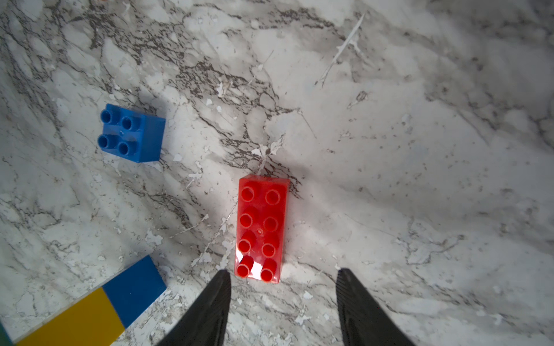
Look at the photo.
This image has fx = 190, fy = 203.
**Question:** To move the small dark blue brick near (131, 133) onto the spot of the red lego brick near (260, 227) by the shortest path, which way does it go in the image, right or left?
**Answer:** right

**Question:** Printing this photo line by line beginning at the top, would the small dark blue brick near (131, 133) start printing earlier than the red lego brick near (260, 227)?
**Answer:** yes

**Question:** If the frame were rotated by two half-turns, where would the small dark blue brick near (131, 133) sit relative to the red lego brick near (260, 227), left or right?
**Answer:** left

